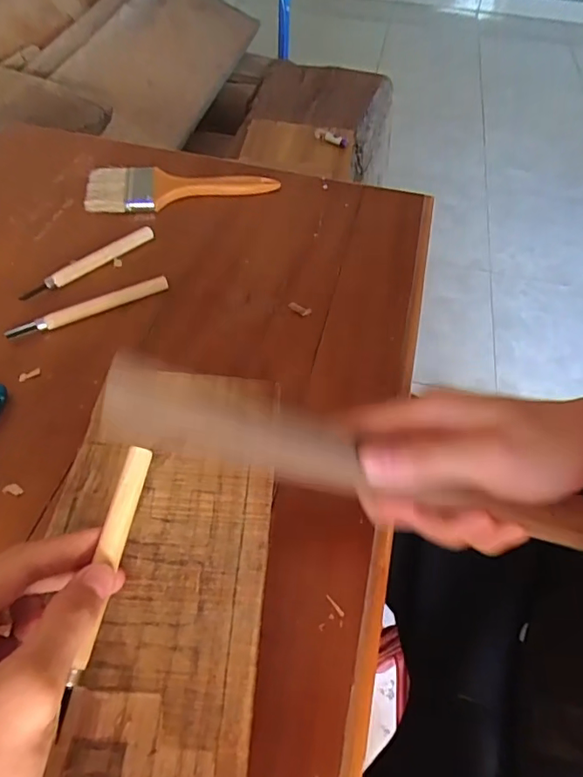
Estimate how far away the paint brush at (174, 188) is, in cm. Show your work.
Edge pixels: (85, 189), (279, 189)
Actual size parallel to the image plane: about 19.7 cm
Apparent size = 279 - 85 = 194 px
Focal length: about 510 px
Depth = focal length * actual size / apparent size = 510 * 19.7 / 194 = 51.8 cm
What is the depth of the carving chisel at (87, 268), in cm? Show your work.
Edge pixels: (19, 299), (152, 230)
Actual size parallel to the image plane: about 13.1 cm
Apparent size = sqrt((152 - 19)^2 + (299 - 230)^2) = 150 px
Depth = focal length * actual size / apparent size = 510 * 13.1 / 150 = 44.5 cm
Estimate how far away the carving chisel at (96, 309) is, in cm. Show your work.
Edge pixels: (6, 338), (167, 280)
Actual size parallel to the image plane: about 13.7 cm
Apparent size = sqrt((167 - 6)^2 + (338 - 280)^2) = 171 px
Depth = focal length * actual size / apparent size = 510 * 13.7 / 171 = 40.9 cm
